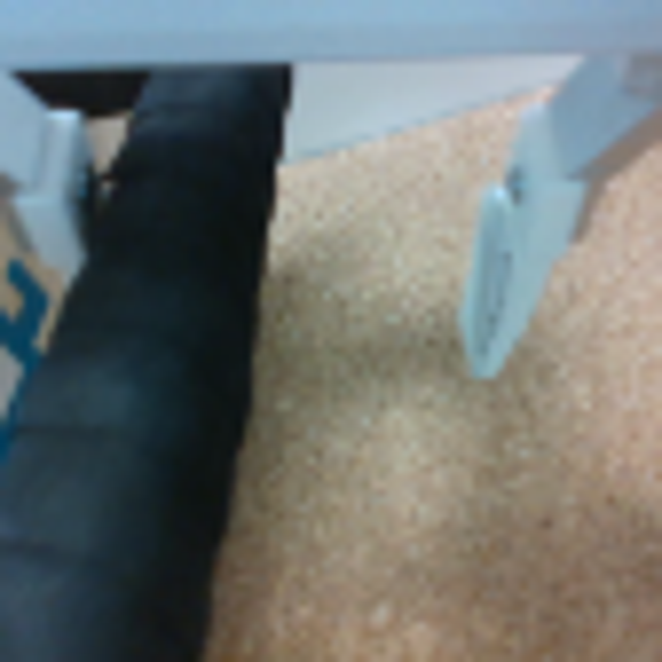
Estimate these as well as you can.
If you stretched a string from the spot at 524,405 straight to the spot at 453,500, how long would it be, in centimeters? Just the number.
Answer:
4.2
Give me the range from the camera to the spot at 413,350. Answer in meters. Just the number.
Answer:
0.318
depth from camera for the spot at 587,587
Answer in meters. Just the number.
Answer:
0.235
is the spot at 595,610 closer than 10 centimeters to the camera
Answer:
No
